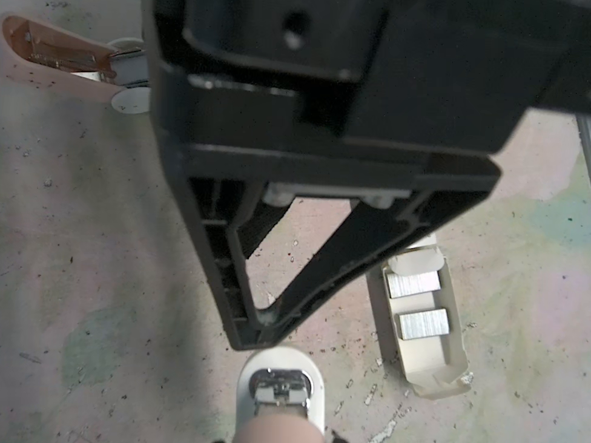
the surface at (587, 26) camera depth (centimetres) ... 6.5
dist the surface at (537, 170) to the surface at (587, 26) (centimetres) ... 19.0
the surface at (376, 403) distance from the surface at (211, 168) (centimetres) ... 18.7
